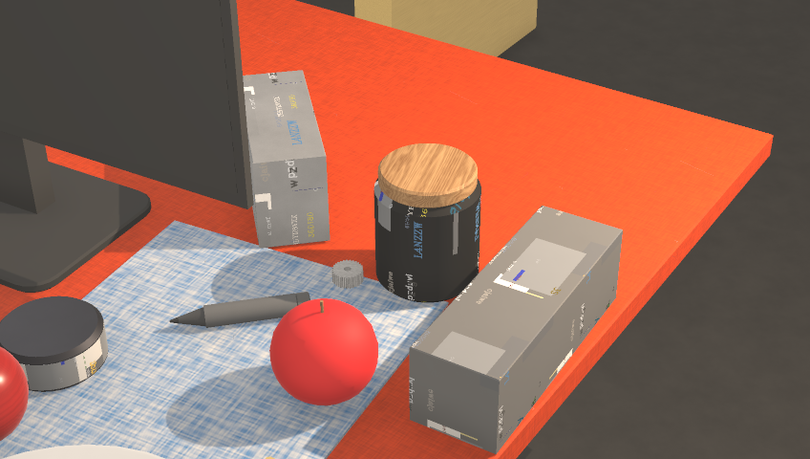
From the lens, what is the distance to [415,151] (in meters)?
1.101

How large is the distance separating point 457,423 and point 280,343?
0.143m

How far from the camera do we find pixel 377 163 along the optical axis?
1.303 metres

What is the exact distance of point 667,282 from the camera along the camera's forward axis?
87.88 inches

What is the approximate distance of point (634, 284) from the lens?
3.720ft

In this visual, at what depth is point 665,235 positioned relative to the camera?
1195 mm

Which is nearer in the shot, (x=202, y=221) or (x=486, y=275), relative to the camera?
(x=486, y=275)

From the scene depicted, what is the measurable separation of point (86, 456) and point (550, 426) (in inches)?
43.53

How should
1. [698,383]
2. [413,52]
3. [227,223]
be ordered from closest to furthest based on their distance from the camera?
1. [227,223]
2. [413,52]
3. [698,383]

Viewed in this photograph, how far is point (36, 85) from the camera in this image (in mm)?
1107

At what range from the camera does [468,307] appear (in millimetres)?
991

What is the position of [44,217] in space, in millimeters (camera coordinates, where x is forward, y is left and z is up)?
(1209, 332, 11)

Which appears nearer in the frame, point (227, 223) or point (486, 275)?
point (486, 275)

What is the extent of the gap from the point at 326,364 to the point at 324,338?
0.019 meters

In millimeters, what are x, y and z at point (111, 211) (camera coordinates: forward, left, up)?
(1216, 272, 16)

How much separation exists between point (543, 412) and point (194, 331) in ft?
0.962

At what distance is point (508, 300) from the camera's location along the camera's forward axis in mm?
998
